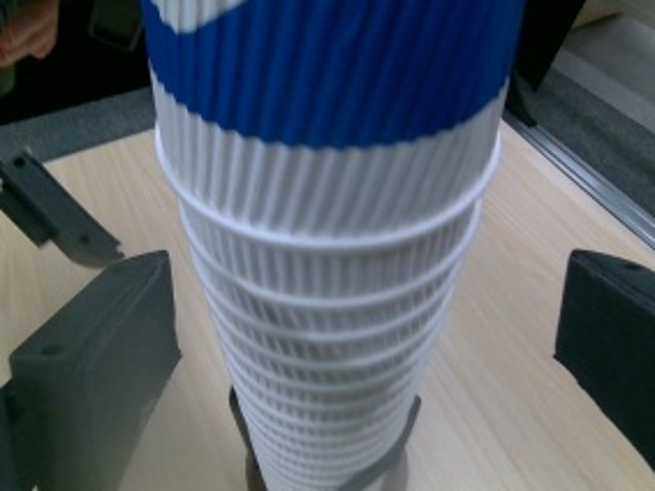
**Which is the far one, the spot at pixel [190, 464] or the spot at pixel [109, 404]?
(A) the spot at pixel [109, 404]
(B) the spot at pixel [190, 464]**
B

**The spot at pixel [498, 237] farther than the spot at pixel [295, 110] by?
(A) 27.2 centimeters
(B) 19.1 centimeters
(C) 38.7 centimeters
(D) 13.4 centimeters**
C

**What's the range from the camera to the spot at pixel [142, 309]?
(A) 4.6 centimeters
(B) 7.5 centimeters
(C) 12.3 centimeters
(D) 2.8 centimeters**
B

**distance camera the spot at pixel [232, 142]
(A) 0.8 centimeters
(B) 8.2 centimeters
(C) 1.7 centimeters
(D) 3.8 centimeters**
B

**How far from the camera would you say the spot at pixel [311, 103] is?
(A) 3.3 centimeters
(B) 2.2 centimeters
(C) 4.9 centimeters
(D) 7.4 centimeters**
D

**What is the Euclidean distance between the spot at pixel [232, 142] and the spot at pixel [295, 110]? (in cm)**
1.3 centimeters

